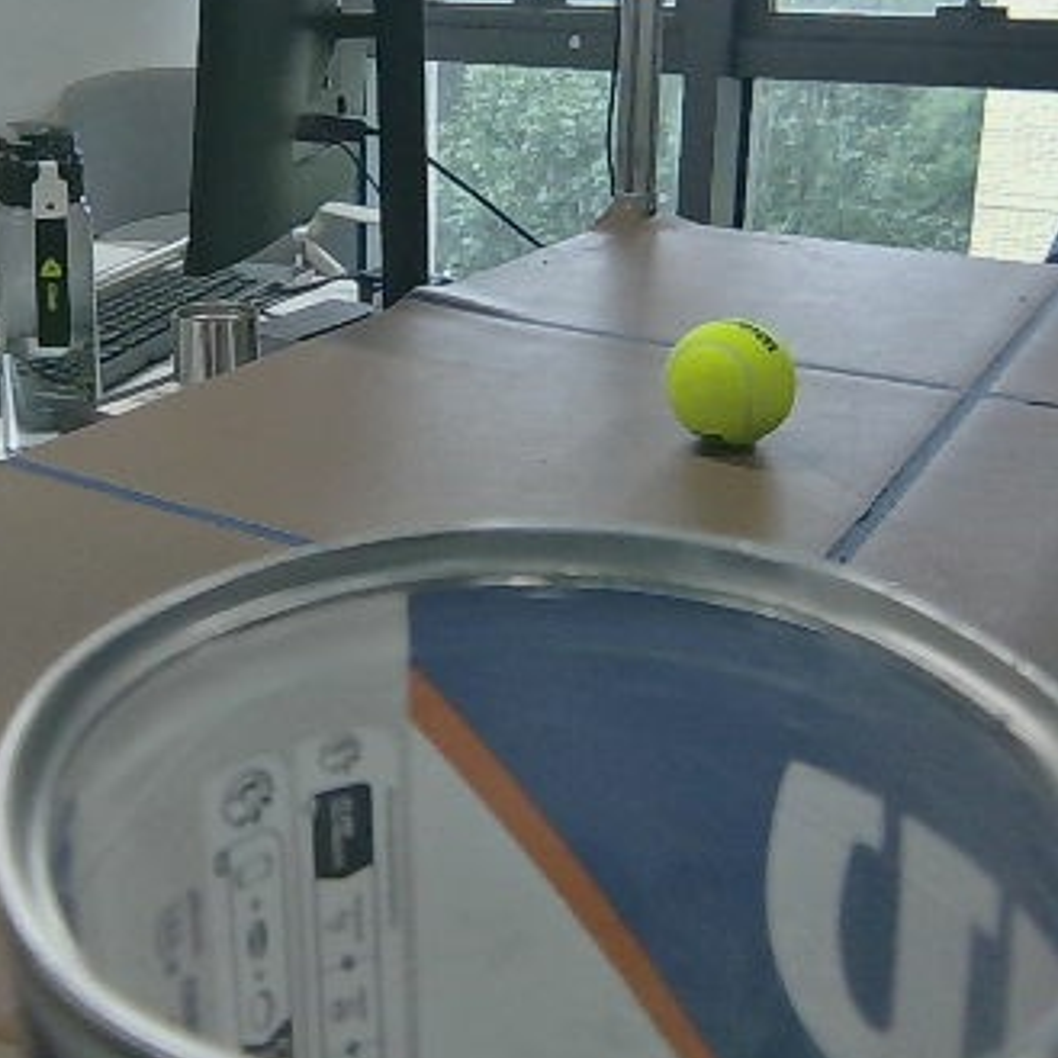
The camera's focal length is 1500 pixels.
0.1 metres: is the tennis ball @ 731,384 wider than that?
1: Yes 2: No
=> 2
